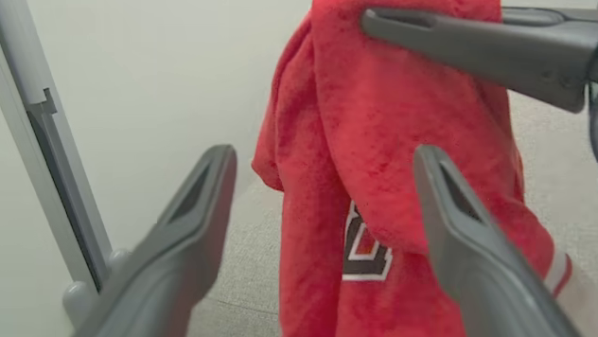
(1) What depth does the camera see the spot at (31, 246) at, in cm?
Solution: 63.0
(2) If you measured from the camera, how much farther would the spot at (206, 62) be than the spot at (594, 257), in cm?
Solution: 56.5
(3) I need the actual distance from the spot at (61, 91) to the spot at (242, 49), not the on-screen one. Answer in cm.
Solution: 42.3
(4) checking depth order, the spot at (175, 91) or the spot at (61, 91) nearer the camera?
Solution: spot at (61, 91)
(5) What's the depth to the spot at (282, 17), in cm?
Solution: 111.1
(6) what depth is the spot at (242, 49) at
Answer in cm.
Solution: 98.6
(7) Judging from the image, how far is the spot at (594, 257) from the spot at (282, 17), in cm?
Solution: 93.3
